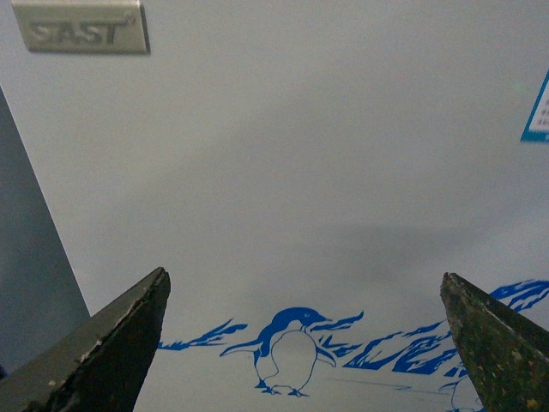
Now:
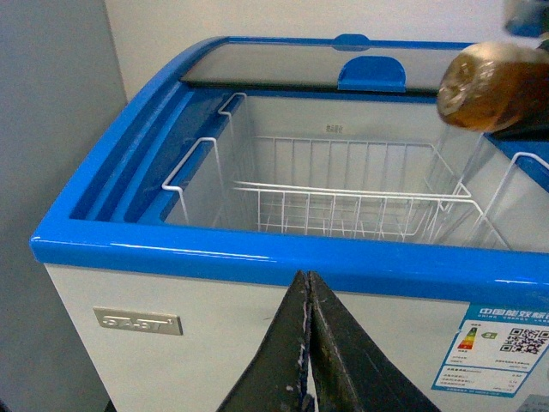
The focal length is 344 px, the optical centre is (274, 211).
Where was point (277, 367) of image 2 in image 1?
on the gripper
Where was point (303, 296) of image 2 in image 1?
on the gripper
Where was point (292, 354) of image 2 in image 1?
on the gripper
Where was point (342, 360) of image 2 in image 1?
on the gripper
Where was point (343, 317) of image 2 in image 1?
on the gripper
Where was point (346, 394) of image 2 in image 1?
on the gripper
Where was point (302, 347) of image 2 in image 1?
on the gripper
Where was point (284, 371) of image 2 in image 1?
on the gripper
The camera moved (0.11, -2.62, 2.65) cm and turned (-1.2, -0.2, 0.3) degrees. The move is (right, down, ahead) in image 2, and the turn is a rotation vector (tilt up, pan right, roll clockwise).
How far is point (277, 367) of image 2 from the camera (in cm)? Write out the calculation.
Match in image 1: it moves with the camera, so can't triangulate
Depth ≈ 6.4 cm
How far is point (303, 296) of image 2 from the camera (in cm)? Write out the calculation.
Match in image 1: it moves with the camera, so can't triangulate
Depth ≈ 8.5 cm
